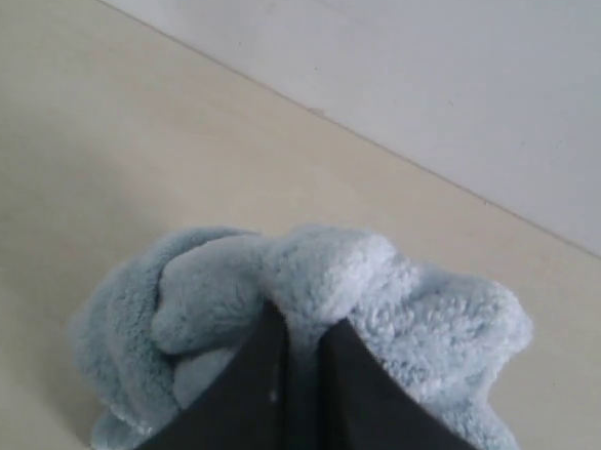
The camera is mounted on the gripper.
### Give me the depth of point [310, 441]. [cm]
around 10.6 cm

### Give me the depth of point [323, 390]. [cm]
around 9.0 cm

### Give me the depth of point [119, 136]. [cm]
around 56.3 cm

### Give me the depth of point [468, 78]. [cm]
around 45.5 cm

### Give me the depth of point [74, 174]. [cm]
around 53.4 cm

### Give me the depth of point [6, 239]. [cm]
around 49.4 cm

